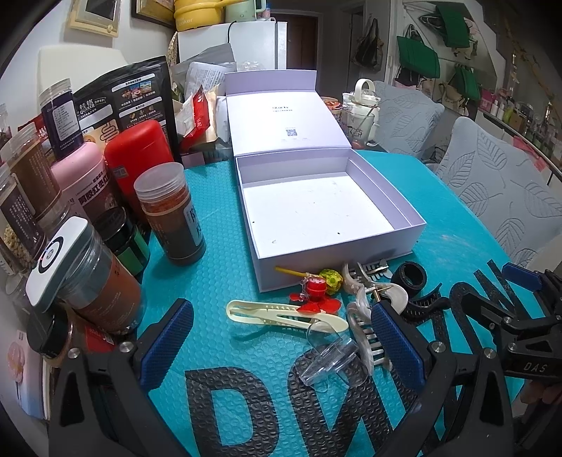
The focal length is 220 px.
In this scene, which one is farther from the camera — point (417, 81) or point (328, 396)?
point (417, 81)

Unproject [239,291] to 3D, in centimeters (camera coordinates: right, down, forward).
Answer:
(-4.6, 6.0, 23.4)

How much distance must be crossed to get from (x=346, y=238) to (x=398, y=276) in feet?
0.31

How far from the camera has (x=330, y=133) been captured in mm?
382

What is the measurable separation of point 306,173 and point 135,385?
39.8 cm

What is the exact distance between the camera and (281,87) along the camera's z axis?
42.8 cm

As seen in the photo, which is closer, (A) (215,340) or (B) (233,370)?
(B) (233,370)

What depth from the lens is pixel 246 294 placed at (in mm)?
233

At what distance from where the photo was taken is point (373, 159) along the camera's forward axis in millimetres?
452

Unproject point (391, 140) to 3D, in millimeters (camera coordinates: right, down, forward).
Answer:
(456, -399, 729)

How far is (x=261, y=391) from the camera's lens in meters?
0.16

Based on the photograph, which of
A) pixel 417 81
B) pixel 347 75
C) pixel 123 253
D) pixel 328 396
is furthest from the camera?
pixel 347 75

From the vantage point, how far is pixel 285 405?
0.494ft

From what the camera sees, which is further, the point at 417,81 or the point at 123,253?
the point at 417,81

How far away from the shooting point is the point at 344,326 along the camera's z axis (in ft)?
0.57

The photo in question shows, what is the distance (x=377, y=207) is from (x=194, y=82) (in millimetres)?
558

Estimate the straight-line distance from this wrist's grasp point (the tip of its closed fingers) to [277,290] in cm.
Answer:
10.8

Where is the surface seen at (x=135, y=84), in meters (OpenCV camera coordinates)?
(-0.253, -0.270, 0.241)

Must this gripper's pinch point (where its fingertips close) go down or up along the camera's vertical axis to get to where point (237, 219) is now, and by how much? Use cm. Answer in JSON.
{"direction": "up", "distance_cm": 6.2}

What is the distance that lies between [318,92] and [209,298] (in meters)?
3.96

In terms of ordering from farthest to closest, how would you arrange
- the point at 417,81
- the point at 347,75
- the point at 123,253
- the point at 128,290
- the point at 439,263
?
the point at 347,75 > the point at 417,81 > the point at 439,263 > the point at 123,253 > the point at 128,290

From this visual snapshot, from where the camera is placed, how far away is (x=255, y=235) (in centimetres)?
29.2

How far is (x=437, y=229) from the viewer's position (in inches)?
12.03

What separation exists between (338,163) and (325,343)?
1.073 feet

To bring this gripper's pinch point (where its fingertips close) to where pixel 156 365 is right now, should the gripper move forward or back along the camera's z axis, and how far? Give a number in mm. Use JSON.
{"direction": "back", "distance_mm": 67}

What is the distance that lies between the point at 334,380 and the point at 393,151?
2.729 feet

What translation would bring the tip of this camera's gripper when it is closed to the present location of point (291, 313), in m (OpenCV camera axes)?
(0.012, 0.036, 0.064)
